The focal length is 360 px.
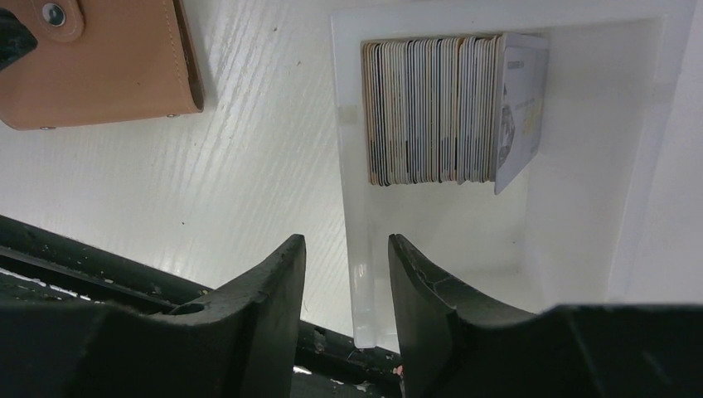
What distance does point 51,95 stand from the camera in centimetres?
18.4

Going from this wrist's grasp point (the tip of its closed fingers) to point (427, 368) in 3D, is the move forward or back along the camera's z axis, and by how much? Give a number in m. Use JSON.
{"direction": "back", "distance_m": 0.077}

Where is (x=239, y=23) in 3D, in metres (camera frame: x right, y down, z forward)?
(-0.058, -0.093, 0.188)

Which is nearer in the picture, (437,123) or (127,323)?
(127,323)

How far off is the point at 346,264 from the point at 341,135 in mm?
126

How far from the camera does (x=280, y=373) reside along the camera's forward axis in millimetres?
92

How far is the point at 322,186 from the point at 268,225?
0.044m

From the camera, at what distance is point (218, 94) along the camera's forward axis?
20.1cm

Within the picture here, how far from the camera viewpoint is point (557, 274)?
0.196 meters

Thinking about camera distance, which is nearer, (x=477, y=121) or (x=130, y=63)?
(x=477, y=121)

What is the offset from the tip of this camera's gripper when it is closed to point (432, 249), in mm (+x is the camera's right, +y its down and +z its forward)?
(55, 15, 84)

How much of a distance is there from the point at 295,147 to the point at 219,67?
0.195ft

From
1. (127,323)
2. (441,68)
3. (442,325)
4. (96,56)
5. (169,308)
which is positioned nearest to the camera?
(127,323)

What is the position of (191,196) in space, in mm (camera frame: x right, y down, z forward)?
(-99, -3, 223)

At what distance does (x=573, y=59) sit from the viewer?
161 millimetres

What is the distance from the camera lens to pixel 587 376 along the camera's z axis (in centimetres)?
3.0

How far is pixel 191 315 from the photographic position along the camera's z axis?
2.56 inches

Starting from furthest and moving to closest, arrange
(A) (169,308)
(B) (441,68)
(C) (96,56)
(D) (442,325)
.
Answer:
(A) (169,308) > (C) (96,56) > (B) (441,68) > (D) (442,325)

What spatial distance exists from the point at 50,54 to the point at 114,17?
0.038 meters

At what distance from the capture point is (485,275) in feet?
0.782

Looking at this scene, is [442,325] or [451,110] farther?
[451,110]

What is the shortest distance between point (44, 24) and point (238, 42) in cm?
8.8

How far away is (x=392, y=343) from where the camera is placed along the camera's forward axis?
10.00 inches

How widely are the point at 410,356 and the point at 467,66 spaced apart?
0.324ft

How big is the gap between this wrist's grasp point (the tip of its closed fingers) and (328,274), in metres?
0.099

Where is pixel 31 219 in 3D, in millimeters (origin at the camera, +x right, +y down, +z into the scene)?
(-204, 12, 229)

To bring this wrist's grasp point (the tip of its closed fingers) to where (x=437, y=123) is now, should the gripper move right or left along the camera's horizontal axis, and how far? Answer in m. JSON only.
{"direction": "right", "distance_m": 0.035}
